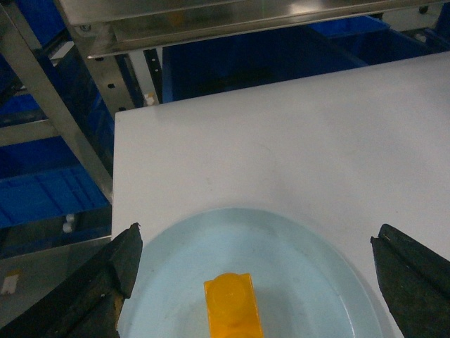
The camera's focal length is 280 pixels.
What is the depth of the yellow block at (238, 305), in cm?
15.7
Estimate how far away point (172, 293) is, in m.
0.21
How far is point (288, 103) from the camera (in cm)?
34.6
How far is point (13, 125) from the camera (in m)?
0.46
